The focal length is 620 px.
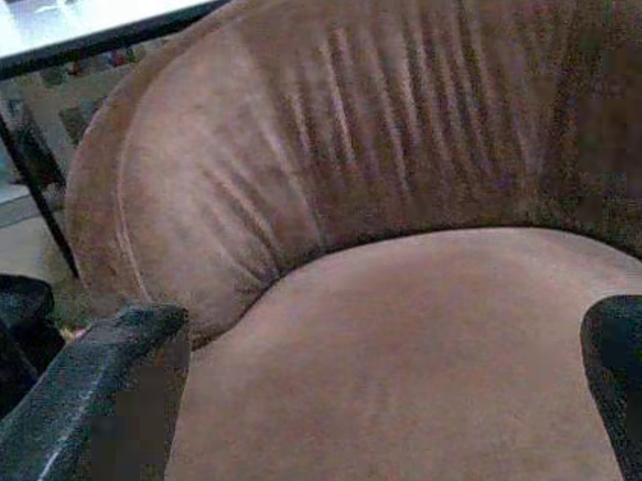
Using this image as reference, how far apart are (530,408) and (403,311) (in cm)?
20.1

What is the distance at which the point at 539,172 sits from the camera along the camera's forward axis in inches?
33.53

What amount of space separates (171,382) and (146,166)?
0.699 m

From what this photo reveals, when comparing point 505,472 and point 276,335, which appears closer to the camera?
point 505,472

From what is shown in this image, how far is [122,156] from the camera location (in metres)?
0.756

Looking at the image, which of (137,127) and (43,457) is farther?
(137,127)

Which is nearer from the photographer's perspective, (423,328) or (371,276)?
(423,328)

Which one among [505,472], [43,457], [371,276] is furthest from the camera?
[371,276]

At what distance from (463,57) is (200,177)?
1.261 ft

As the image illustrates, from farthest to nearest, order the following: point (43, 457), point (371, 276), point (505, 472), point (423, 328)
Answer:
1. point (371, 276)
2. point (423, 328)
3. point (505, 472)
4. point (43, 457)

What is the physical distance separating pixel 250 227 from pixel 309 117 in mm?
173

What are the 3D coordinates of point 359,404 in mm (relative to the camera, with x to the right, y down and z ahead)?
(39, 167, 626)

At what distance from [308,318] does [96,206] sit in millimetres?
284

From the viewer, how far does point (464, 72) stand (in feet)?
2.770

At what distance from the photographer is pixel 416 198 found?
35.36 inches

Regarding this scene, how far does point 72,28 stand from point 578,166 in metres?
0.787

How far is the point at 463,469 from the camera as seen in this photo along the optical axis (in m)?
0.552

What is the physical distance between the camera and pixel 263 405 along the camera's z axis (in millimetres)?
664

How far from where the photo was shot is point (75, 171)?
0.765m

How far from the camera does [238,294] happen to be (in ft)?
2.731

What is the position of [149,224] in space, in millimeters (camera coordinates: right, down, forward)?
(-202, -18, 744)

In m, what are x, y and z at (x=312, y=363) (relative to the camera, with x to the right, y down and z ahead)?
(-0.010, 0.138, 0.696)

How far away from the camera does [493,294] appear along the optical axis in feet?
2.428
